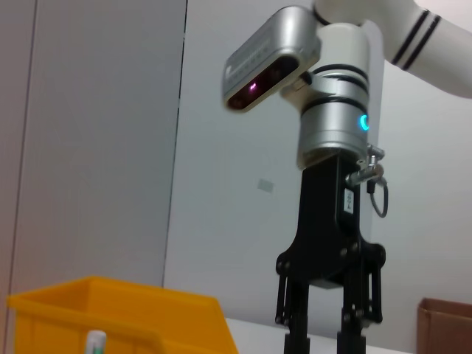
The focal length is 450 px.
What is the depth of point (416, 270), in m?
2.54
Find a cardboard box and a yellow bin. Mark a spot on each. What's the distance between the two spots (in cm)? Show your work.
Cardboard box: at (445, 321), depth ≈ 229.4 cm
Yellow bin: at (43, 318), depth ≈ 46.2 cm
Offset across the image ≈ 139.7 cm
Depth offset = 229.4 − 46.2 = 183.2 cm
Total distance = √(offset across the image² + depth offset²) = √(139.7² + 183.2²) = 230.4 cm
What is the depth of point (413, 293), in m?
2.54
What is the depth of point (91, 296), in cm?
59.1
